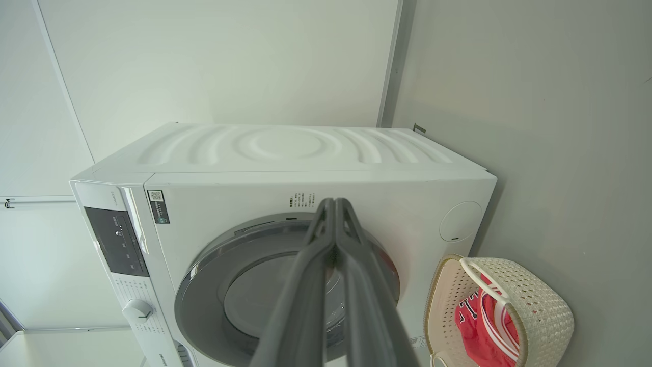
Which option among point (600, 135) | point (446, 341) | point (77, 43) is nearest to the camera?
point (600, 135)

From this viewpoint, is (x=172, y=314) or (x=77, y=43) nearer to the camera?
(x=172, y=314)

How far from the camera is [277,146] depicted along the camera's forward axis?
61.3cm

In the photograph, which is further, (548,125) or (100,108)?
(100,108)

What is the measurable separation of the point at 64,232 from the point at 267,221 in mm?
1201

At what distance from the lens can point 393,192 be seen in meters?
0.472

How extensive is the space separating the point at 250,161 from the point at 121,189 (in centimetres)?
22.5

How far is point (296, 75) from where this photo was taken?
0.874 m

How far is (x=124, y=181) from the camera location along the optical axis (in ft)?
1.341

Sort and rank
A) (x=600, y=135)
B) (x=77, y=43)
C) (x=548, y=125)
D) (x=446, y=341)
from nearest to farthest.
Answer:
(x=600, y=135), (x=548, y=125), (x=446, y=341), (x=77, y=43)

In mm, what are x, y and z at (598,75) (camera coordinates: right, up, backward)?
(442, 204, -377)

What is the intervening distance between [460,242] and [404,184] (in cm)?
20.0

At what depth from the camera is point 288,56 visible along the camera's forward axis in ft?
2.763

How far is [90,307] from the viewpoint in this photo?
1.253 meters

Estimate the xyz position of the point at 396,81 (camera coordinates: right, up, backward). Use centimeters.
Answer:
(26.4, 45.3, -93.3)

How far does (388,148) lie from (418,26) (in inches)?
23.32

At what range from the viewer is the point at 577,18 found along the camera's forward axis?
1.278ft

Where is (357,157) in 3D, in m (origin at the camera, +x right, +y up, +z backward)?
(0.072, 0.102, -0.568)

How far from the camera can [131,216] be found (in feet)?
1.400

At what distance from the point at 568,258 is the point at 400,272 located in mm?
298

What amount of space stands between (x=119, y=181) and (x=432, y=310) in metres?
0.674

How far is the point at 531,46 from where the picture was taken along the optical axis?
460 mm
